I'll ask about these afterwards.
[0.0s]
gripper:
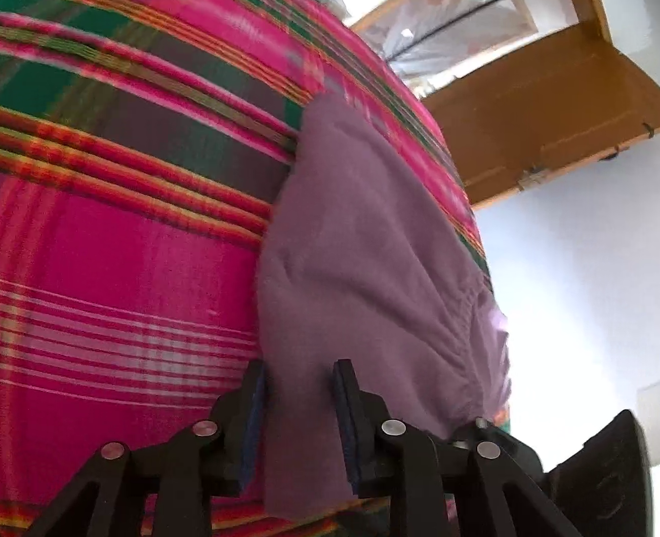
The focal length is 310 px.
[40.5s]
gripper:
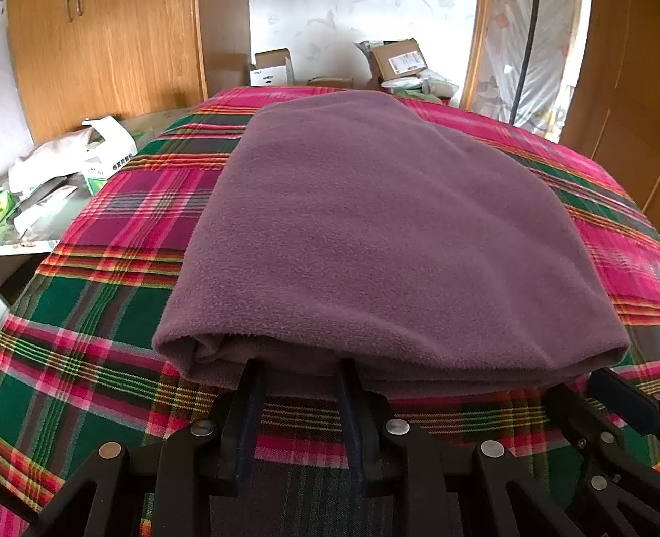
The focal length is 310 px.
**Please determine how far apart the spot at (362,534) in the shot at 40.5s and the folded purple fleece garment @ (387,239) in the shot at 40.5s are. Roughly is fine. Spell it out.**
eleven centimetres

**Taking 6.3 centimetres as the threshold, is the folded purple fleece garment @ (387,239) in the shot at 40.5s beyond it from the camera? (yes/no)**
yes

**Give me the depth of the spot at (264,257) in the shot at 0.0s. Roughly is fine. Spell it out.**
fourteen centimetres

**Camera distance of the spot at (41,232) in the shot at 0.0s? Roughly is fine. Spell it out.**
seven centimetres

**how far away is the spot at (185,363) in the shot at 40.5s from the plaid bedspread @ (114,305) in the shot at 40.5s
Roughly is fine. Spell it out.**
eight centimetres

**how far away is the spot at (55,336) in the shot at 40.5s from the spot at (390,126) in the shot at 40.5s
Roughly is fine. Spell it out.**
twenty-four centimetres

